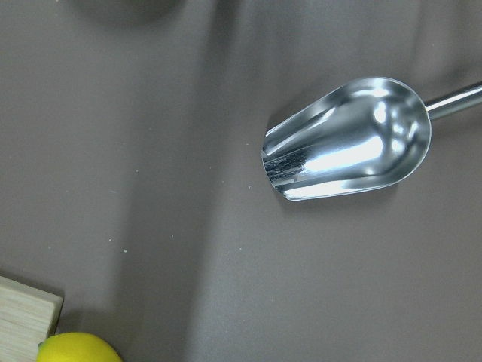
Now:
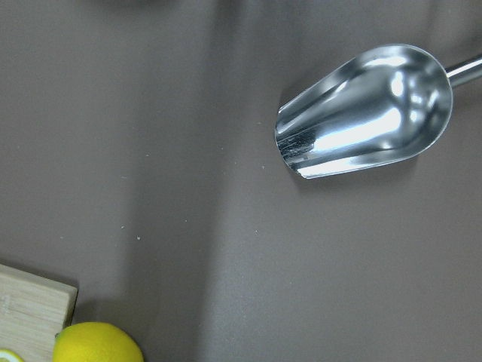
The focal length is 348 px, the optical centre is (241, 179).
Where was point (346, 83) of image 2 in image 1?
[334, 109]
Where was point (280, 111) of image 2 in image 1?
[267, 135]
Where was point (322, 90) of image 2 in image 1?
[310, 114]
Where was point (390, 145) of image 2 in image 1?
[372, 172]
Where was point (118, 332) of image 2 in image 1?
[101, 343]
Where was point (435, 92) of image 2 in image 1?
[415, 123]
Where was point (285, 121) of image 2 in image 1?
[273, 144]
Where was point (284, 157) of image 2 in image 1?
[270, 179]
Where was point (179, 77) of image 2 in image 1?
[172, 96]
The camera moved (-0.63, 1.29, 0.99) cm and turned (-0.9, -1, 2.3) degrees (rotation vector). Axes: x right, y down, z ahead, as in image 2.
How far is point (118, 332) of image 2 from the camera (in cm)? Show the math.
Same point in image 1: (101, 343)
Lens distortion: small
With the camera's turn undone = (101, 343) rotated by (0.9, 1, -2.3) degrees = (115, 341)
Parallax in y = 341 - 332 = 9 px, too small to triangulate
Depth by eye ~ 33.2 cm
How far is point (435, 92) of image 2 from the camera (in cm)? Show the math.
Same point in image 1: (415, 123)
Lens distortion: small
With the camera's turn undone = (415, 123) rotated by (0.9, 1, -2.3) degrees = (421, 110)
Parallax in y = 110 - 92 = 18 px
Pixels from centre = 110 - 179 = -69 px
Depth = (focal length * move down - pixels from centre * move ahead) / parallax = (348 * 1.29 - (-69) * 0.99) / 18 = (448.92 - (-68.31)) / 18 = 517.23 / 18 = 28.7 cm
